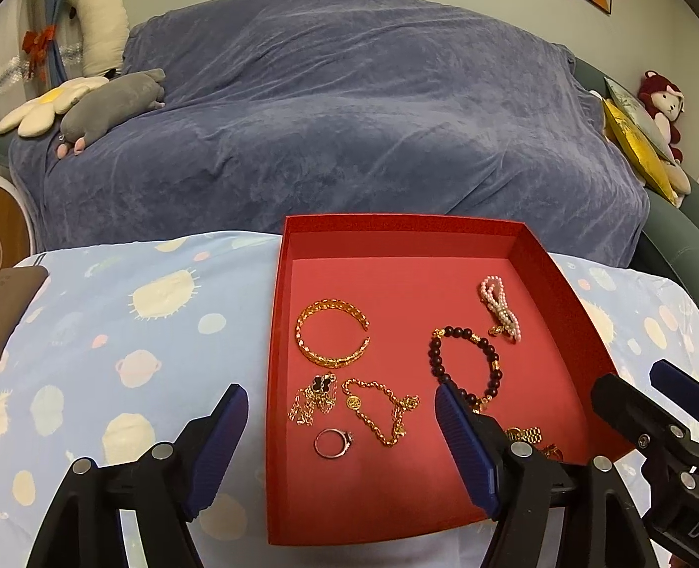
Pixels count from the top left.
Figure out whether the surface at 335,549 or the surface at 167,188 is nearer the camera.
surface at 335,549

Figure out whether the surface at 343,155 or the surface at 357,358 is nearer the camera.
surface at 357,358

Figure out whether the surface at 327,157 or the surface at 499,343 is nearer the camera.
surface at 499,343

At what distance from the camera does the surface at 300,538 appear, in inches? Just the number.
5.0

